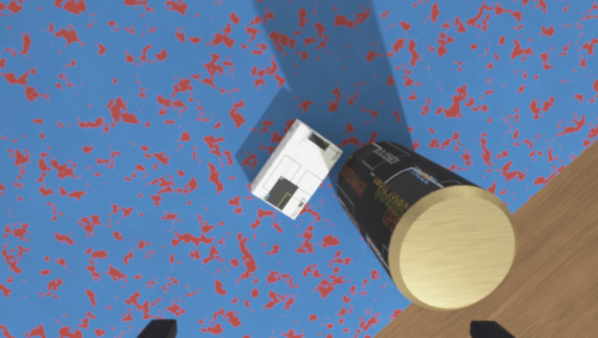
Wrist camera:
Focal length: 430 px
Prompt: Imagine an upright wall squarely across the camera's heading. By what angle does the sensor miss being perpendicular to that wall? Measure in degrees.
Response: 16

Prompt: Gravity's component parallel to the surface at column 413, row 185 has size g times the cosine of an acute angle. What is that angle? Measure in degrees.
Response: 0

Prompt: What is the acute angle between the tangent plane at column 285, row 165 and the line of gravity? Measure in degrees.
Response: 90

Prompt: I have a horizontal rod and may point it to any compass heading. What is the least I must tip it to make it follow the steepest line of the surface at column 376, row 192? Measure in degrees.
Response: 90

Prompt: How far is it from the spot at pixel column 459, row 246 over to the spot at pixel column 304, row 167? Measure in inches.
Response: 4.7

